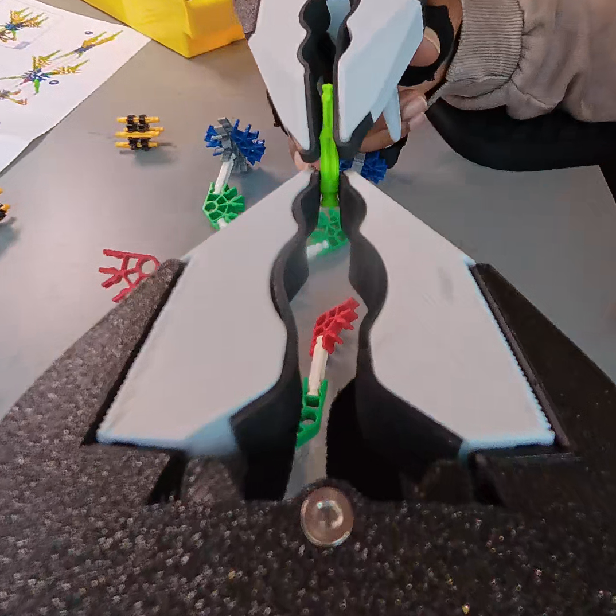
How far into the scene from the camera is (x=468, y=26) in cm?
25.6

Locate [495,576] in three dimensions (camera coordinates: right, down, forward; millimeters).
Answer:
(20, 26, 52)

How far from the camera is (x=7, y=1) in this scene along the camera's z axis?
1.284 ft

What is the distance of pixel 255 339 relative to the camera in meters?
0.082

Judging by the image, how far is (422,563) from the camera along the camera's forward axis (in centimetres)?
5.4

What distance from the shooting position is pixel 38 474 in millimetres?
67

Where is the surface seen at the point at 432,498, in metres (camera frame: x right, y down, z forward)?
(0.016, 0.022, 0.062)

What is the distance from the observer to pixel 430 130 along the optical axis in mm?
340

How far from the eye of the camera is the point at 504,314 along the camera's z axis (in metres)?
0.084

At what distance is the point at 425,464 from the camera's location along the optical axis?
74 millimetres

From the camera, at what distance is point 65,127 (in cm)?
31.2
